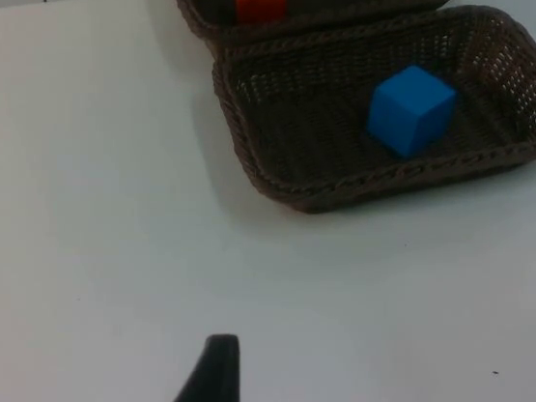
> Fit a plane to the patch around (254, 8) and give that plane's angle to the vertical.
3°.
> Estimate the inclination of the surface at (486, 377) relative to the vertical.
90°.
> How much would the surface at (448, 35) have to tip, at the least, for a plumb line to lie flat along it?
16°.
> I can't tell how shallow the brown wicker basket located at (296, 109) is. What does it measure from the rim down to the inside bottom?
5.1cm.
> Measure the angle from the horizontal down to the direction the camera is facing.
49°.
